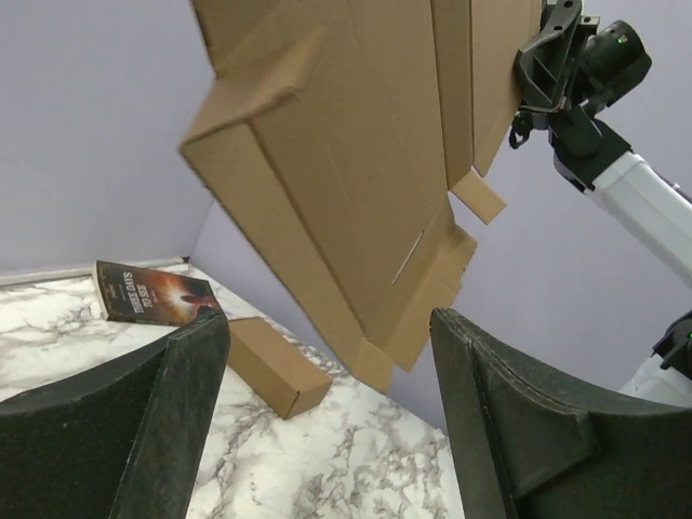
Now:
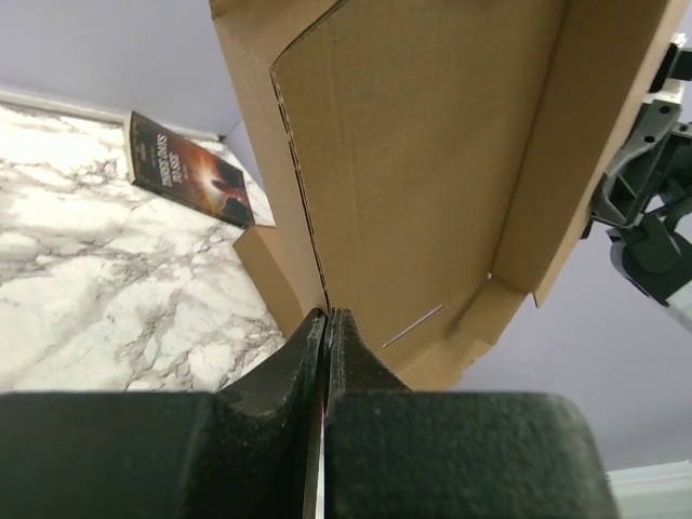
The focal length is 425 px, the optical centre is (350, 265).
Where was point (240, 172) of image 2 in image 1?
[206, 282]
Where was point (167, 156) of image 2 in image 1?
[135, 288]
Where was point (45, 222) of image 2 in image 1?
[34, 372]
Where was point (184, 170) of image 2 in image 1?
[153, 295]
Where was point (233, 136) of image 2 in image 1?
[195, 254]
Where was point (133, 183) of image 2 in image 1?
[108, 319]
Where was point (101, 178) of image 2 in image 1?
[78, 324]
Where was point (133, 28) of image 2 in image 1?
[80, 196]
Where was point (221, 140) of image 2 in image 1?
[185, 260]
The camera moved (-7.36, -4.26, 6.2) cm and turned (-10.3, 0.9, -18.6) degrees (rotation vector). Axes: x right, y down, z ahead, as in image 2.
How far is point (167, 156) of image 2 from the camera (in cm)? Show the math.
Same point in image 1: (135, 288)
Lens distortion: small
With the camera's turn undone = (135, 288) rotated by (10.3, -0.9, 18.6) degrees = (138, 139)
Parallax in x = 138 − 167 = -29 px
Pixels from centre = 138 − 350 = -212 px
Depth = (focal length × move right − pixels from centre × move ahead) ÷ parallax = (425 × (-7.36) − (-212) × 6.2) ÷ (-29) = (-3128 − (-1314.4)) ÷ (-29) = -1813.6 ÷ (-29) = 62.5 cm
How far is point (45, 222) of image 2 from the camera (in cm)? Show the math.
Same point in image 1: (34, 372)
Lens distortion: small
With the camera's turn undone = (34, 372) rotated by (10.3, -0.9, 18.6) degrees = (20, 189)
Parallax in y = 189 − 222 = -33 px
Pixels from centre = 189 − 265 = -76 px
Depth = (focal length × move down − pixels from centre × move ahead) ÷ parallax = (425 × (-4.26) − (-76) × 6.2) ÷ (-33) = (-1810.5 − (-471.2)) ÷ (-33) = -1339.3 ÷ (-33) = 40.6 cm
